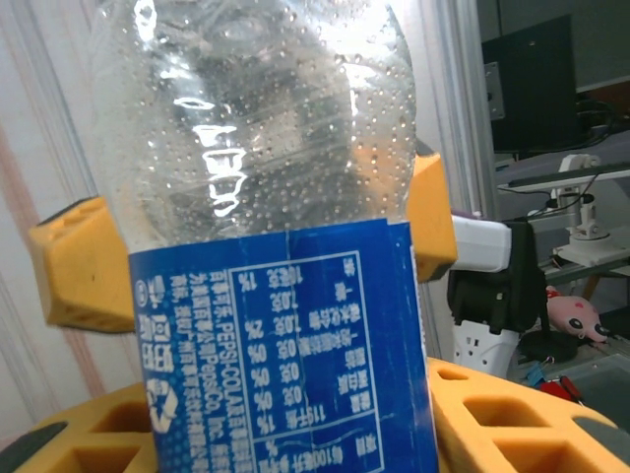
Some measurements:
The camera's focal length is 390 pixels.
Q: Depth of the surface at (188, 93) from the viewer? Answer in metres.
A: 0.062 metres.
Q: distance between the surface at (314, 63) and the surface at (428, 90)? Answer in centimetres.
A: 67.5 centimetres.
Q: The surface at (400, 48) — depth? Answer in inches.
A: 2.7 inches.
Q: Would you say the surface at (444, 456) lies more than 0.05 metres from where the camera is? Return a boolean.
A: True
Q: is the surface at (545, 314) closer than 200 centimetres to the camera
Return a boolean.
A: True
